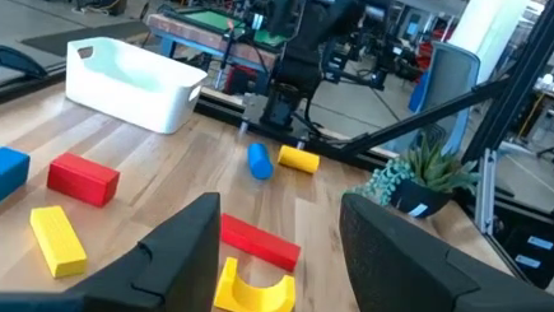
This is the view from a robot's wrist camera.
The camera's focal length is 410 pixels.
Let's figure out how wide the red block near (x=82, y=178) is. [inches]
1.5 inches
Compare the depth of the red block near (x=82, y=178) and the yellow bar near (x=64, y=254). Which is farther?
the red block
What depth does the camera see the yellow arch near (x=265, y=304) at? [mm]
342 millimeters
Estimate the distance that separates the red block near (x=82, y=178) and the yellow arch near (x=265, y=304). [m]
0.210 meters
